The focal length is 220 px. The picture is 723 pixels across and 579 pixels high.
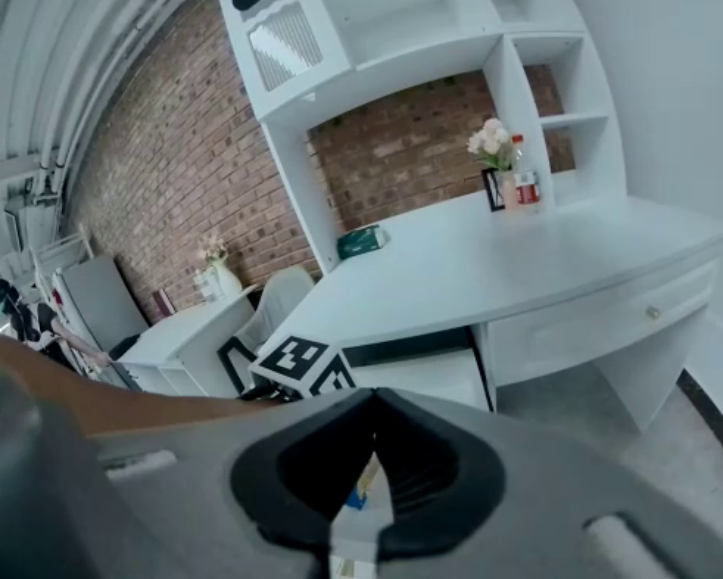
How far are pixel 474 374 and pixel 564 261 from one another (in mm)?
243

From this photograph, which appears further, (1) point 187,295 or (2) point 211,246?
(1) point 187,295

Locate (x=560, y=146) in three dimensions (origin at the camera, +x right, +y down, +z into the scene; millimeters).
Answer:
(788, -560, 580)

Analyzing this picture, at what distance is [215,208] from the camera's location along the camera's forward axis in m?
1.04

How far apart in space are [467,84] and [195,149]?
1343 mm

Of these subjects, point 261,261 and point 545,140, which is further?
point 261,261

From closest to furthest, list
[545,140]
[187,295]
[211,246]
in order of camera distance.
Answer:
[545,140], [211,246], [187,295]

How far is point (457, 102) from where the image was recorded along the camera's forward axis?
632mm

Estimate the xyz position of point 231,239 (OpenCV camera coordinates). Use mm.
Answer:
(-716, -266, 1111)

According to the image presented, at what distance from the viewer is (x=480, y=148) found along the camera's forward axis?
551mm

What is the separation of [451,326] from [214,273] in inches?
48.27

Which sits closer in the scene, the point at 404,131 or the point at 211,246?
the point at 404,131

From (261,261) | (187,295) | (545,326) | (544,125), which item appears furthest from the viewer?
(187,295)

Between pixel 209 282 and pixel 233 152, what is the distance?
0.70 meters

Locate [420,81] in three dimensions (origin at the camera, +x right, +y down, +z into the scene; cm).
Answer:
(19.5, -71.7, 56.5)

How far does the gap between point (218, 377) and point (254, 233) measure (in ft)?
2.32

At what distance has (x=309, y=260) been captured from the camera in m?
1.08

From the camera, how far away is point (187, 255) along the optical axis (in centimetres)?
123.1

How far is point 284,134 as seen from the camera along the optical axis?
0.63 m

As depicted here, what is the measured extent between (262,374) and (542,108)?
116.8 centimetres

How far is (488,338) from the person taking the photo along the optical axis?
0.976ft

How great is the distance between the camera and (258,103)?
493 millimetres

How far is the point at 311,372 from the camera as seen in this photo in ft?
0.61
